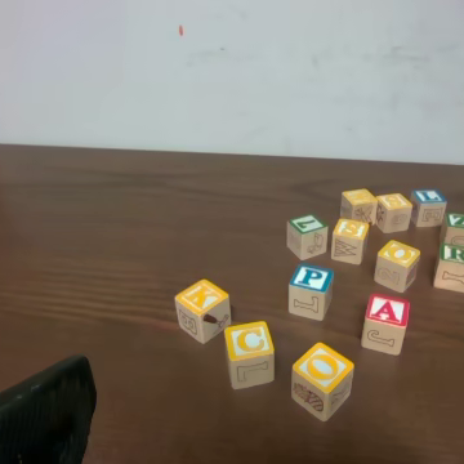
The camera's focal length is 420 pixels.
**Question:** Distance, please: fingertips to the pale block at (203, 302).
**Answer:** 226 mm.

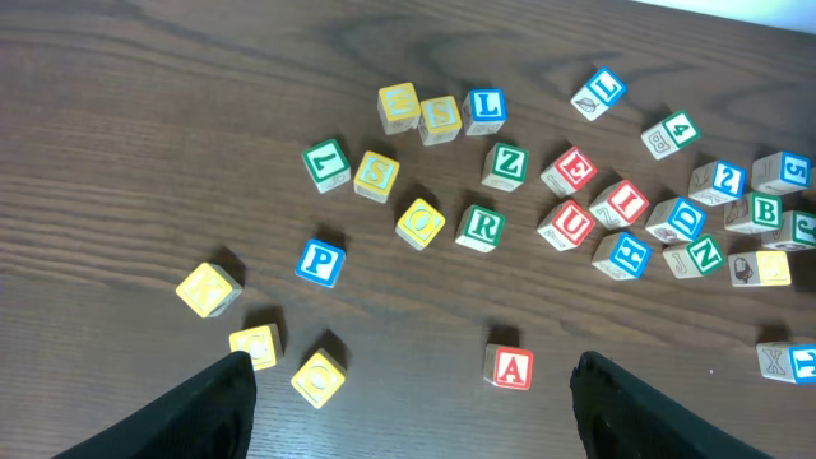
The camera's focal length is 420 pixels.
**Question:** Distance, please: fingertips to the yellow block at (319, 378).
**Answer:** 234 mm.

